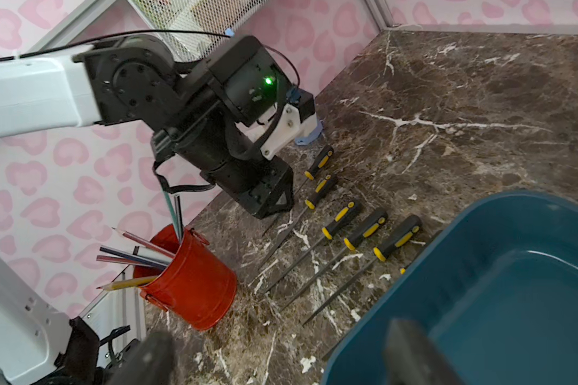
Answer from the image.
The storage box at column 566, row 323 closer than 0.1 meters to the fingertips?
no
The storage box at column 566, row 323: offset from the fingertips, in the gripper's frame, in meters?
right 0.219 meters; down 0.145 meters; forward 0.127 meters
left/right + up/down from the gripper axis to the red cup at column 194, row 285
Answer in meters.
left 0.107 meters; down 0.279 meters
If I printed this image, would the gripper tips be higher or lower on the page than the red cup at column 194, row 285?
lower
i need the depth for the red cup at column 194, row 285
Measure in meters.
approximately 0.476 meters
